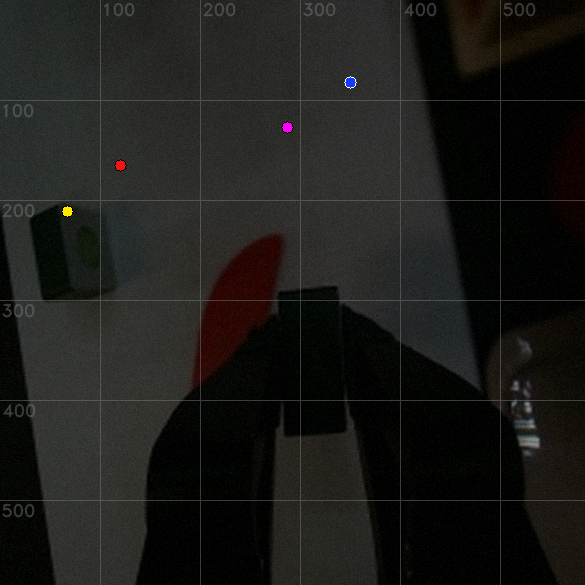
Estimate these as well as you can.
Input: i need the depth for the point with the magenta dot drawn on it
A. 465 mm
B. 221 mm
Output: B.
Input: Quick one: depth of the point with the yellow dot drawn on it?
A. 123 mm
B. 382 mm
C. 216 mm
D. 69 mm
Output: C.
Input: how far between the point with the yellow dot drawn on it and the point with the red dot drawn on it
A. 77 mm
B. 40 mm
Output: B.
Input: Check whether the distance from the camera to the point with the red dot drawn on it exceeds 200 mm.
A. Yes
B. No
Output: A.
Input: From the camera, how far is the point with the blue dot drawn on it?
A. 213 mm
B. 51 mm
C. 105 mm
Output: A.
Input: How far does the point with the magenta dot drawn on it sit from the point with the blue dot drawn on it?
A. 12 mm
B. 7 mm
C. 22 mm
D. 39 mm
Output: D.
